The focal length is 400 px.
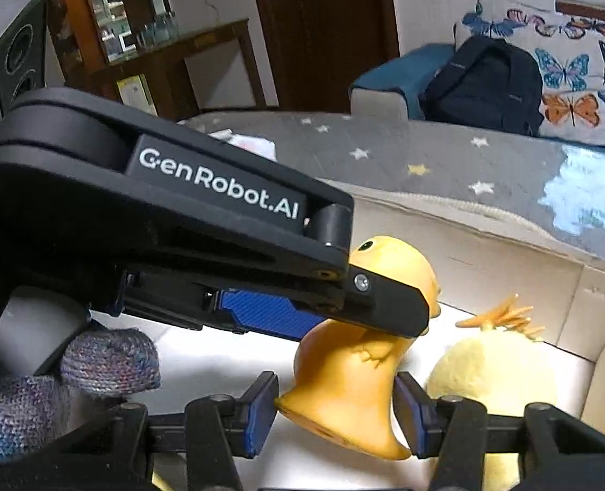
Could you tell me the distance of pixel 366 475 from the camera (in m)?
0.171

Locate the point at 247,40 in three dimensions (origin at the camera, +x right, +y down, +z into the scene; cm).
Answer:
(-36.8, -131.7, 231.5)

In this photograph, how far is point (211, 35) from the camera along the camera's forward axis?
2.093 meters

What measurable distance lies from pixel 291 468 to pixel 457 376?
3.77 inches

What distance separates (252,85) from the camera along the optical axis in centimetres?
253.4

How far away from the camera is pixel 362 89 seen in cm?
120.1

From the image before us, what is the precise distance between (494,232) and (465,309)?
0.061 meters

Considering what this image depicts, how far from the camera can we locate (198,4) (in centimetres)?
233.4

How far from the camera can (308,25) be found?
87.94 inches

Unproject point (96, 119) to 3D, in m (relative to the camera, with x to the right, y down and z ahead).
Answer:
(-0.041, -0.025, 0.069)

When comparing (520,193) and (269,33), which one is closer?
(520,193)

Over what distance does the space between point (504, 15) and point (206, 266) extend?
66.33 inches

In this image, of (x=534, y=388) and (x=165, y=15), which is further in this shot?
(x=165, y=15)

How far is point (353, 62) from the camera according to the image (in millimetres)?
2236

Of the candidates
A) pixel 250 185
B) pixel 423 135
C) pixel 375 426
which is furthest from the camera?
pixel 423 135

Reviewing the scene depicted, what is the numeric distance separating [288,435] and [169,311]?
98 mm

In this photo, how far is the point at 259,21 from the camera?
86.88 inches

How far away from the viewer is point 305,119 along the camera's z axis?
60.5 centimetres

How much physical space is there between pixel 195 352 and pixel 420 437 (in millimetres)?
200

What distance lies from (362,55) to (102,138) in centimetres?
240.5

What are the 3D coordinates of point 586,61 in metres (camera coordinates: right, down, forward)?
(0.992, -0.699, 1.061)

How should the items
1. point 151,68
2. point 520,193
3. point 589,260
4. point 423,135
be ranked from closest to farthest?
point 589,260
point 520,193
point 423,135
point 151,68

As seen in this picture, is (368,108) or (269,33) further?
(269,33)
